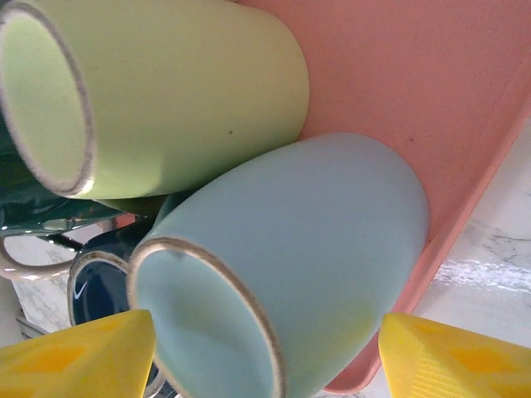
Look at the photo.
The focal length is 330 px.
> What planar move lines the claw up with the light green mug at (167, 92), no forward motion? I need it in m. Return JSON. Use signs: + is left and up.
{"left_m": 0.031, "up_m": 0.061}
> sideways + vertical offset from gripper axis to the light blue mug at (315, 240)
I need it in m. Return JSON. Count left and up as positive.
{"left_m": -0.012, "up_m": 0.028}
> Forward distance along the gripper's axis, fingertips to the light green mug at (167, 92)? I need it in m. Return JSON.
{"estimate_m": 0.034}
